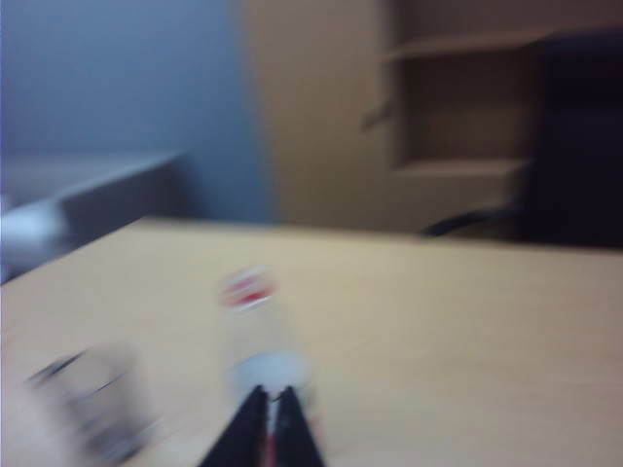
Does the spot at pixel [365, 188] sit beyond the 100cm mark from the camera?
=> Yes.
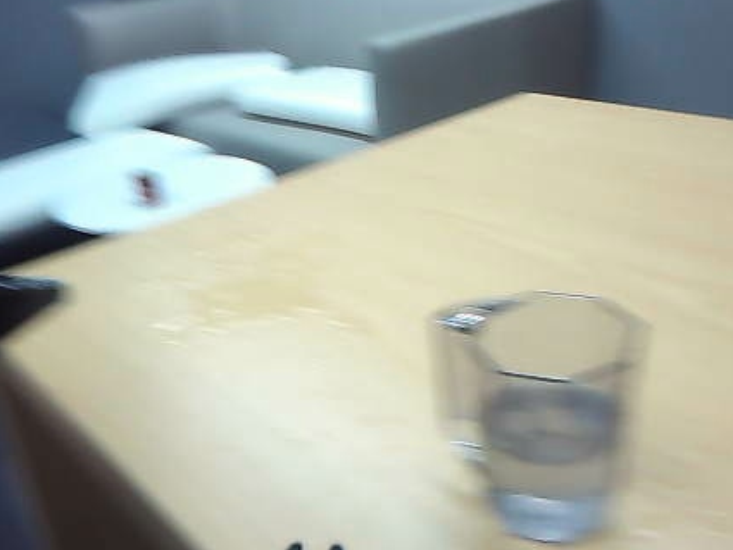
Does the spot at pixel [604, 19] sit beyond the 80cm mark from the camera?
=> Yes.
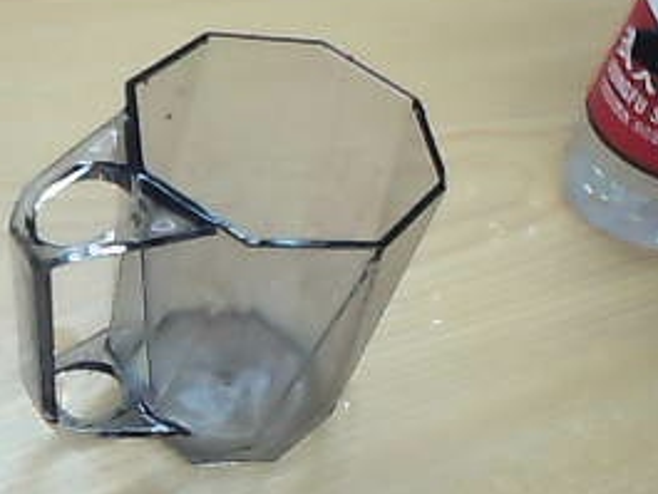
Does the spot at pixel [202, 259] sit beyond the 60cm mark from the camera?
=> No.
